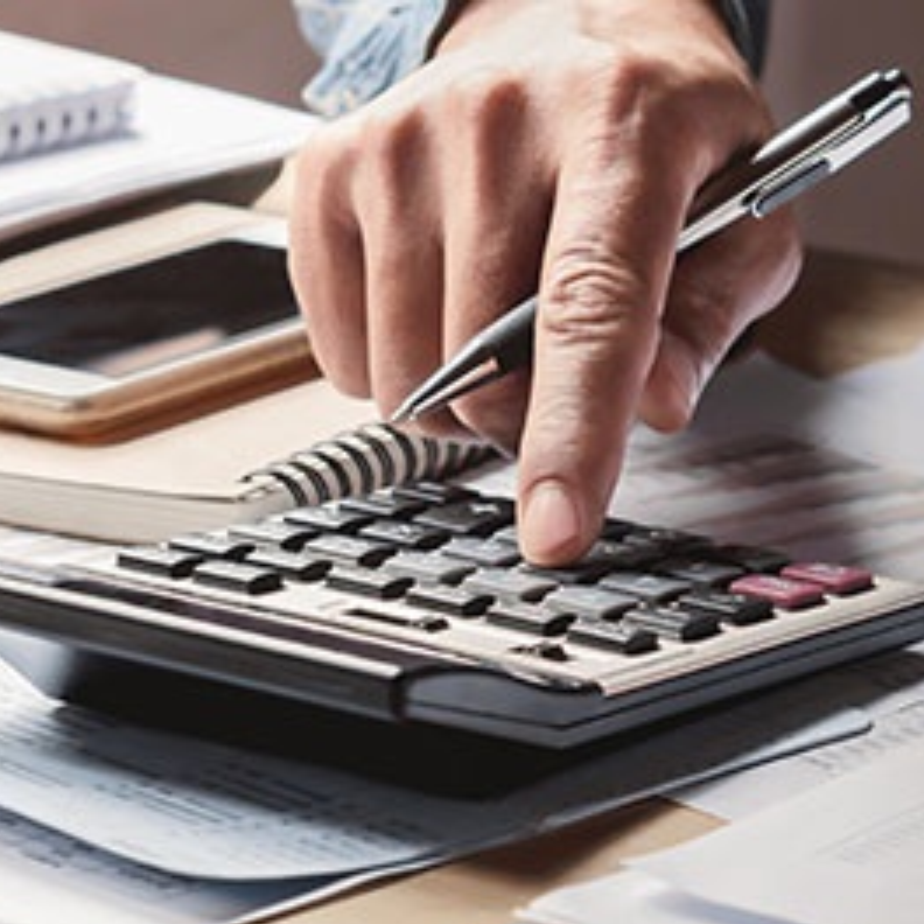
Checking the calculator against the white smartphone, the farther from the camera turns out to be the white smartphone.
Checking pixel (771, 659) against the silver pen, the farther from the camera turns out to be the silver pen.
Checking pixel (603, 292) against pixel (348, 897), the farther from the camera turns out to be pixel (603, 292).
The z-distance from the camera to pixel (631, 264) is 108.3 cm.
